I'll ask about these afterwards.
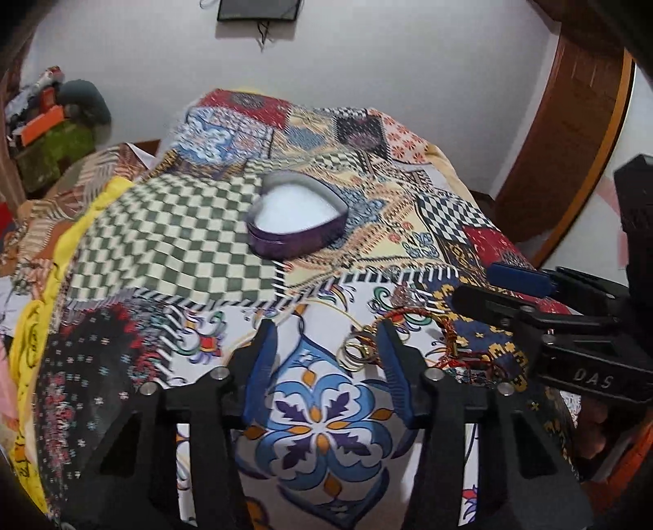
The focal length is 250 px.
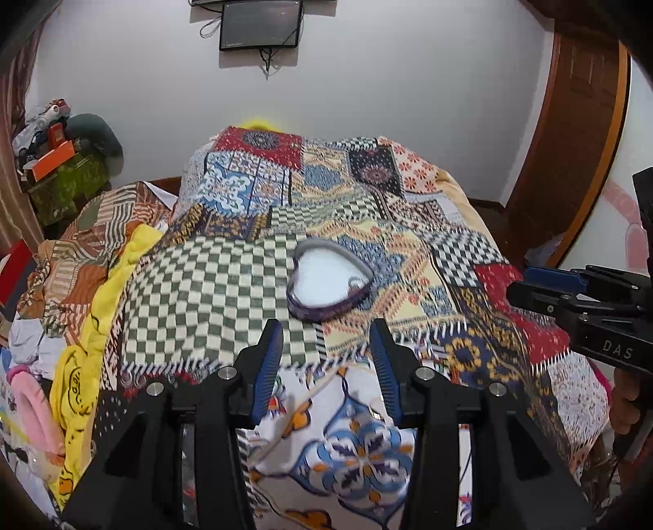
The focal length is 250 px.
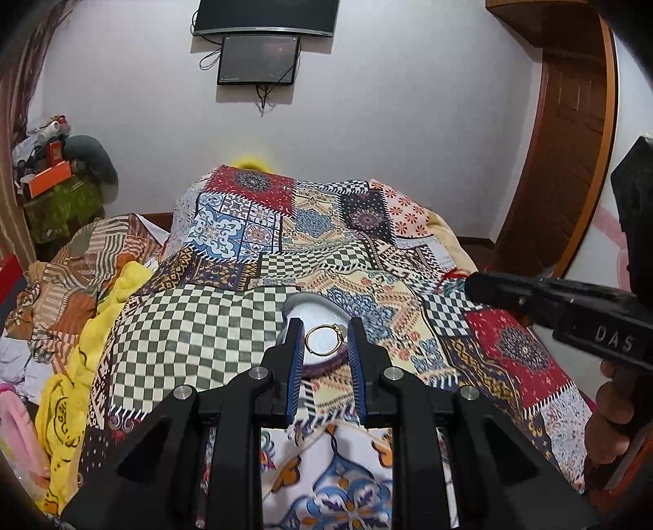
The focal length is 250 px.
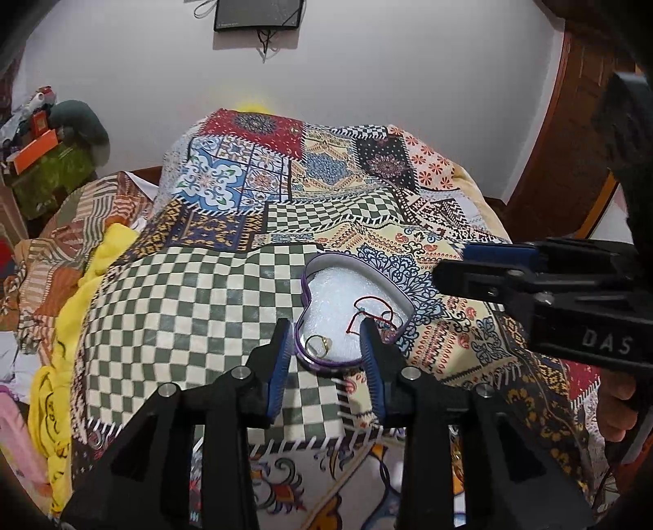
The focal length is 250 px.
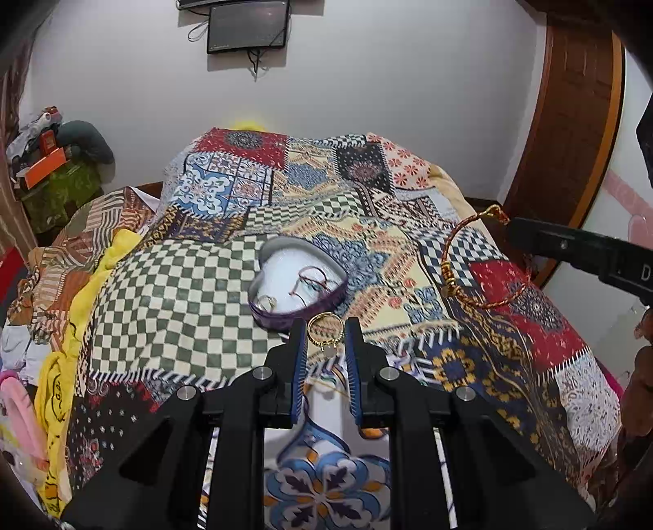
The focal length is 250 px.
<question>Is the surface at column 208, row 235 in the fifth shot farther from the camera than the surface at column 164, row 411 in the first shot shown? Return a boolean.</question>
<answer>true</answer>
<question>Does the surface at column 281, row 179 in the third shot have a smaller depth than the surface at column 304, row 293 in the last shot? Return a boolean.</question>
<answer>false</answer>
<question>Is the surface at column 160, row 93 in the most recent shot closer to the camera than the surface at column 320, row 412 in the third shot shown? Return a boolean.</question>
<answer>false</answer>
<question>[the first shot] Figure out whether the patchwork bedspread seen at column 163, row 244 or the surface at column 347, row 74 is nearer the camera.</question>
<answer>the patchwork bedspread seen at column 163, row 244</answer>
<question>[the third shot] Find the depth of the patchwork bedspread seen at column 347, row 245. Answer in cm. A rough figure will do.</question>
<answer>48cm</answer>
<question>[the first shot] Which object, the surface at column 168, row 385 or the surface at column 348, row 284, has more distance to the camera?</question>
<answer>the surface at column 348, row 284</answer>
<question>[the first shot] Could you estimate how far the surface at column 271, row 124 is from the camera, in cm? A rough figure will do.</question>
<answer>53cm</answer>
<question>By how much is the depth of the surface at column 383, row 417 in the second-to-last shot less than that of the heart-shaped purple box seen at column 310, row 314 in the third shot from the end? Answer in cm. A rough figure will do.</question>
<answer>24cm</answer>
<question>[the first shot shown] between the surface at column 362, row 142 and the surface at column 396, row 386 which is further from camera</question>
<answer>the surface at column 362, row 142</answer>
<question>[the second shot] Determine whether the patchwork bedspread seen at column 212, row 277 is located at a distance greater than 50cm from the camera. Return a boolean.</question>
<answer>false</answer>
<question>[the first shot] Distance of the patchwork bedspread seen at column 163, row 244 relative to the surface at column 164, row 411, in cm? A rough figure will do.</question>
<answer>18cm</answer>
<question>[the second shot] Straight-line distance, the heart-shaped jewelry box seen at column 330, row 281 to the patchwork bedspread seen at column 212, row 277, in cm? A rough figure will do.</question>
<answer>14cm</answer>
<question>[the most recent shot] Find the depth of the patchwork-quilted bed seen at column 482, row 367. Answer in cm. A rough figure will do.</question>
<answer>17cm</answer>
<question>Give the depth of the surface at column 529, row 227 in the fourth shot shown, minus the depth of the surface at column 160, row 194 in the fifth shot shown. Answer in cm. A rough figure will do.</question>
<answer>77cm</answer>
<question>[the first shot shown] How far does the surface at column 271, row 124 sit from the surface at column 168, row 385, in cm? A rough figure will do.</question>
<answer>59cm</answer>
